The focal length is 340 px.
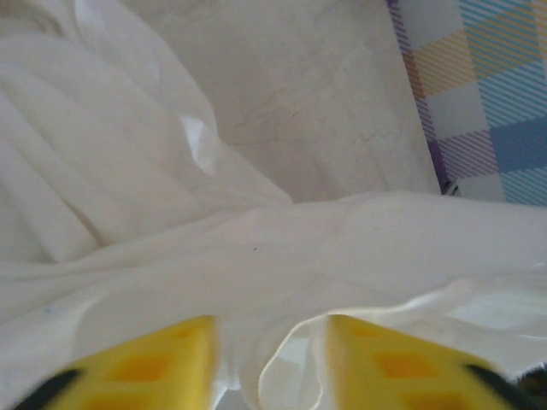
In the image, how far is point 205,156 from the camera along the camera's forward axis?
0.247 m

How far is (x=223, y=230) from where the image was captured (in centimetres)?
20.3

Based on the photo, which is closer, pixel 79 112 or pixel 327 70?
pixel 79 112

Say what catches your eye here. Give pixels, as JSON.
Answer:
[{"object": "cloth", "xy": [257, 248]}]

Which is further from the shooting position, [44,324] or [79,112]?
[79,112]

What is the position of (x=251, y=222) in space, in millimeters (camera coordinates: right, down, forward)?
(-11, 10, 210)

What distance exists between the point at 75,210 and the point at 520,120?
657 mm

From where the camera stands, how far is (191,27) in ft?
0.950

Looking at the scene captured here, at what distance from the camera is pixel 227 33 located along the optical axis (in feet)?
1.035

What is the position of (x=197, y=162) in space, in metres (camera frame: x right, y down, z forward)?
(-0.050, -0.031, 0.236)

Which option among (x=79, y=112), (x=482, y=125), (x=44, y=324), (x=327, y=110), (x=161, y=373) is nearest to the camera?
(x=161, y=373)

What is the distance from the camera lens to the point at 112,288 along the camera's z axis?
165mm

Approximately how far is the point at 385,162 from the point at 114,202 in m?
0.405

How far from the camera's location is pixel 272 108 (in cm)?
34.6

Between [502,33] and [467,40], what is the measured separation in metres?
0.049

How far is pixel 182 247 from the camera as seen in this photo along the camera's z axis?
0.629 feet

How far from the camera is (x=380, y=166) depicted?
477mm

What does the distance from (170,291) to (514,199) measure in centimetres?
66.9
